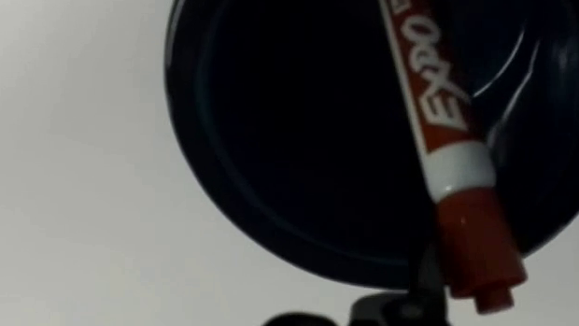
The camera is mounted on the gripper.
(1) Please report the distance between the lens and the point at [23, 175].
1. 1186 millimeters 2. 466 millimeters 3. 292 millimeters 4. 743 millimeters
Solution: 3. 292 millimeters
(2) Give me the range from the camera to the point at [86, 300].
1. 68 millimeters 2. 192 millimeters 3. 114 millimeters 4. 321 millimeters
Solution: 4. 321 millimeters
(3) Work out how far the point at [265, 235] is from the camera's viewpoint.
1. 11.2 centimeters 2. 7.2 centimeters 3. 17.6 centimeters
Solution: 3. 17.6 centimeters
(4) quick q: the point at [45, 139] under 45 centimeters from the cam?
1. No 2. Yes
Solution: 2. Yes
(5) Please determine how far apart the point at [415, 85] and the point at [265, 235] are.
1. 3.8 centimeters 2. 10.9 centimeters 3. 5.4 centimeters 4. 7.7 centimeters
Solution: 3. 5.4 centimeters
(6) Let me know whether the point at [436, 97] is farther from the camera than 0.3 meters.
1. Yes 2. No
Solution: 2. No
